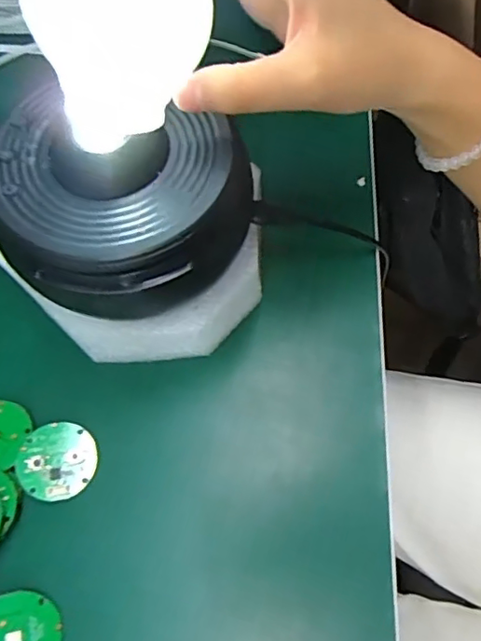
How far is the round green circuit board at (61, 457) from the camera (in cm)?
26.5
